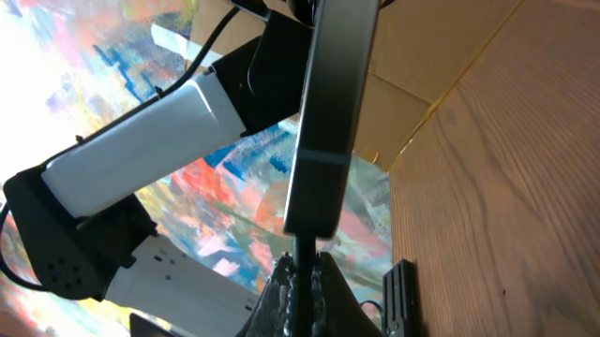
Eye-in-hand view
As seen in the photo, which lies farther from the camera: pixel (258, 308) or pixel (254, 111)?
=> pixel (254, 111)
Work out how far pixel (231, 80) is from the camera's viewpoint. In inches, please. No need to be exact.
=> roughly 8 inches
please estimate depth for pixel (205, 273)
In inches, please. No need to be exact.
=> roughly 13 inches
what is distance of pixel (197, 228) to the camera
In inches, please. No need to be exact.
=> roughly 47 inches
